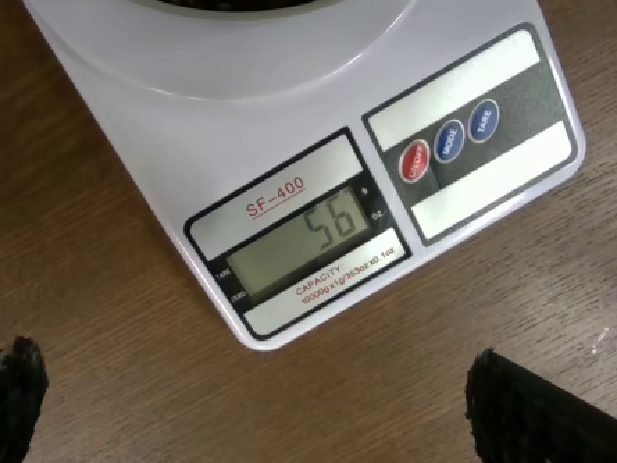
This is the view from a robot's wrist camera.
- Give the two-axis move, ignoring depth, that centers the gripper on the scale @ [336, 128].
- right by 0.026 m, then up by 0.029 m
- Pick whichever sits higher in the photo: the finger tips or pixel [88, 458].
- the finger tips
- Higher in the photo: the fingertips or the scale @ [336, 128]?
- the scale @ [336, 128]
